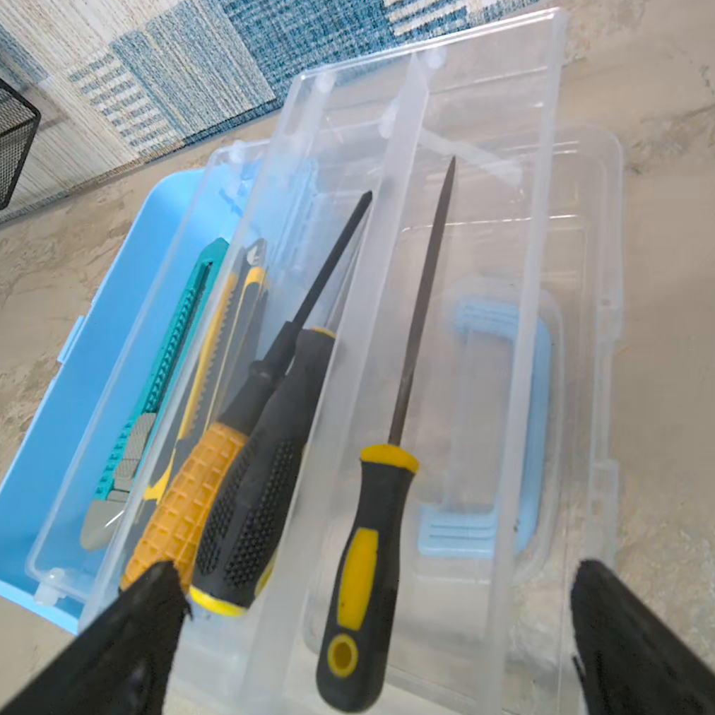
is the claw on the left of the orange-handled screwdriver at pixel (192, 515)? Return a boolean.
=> False
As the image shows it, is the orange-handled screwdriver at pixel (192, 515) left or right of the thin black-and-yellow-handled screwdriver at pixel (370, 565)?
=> Left
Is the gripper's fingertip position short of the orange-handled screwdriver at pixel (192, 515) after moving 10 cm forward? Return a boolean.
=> False
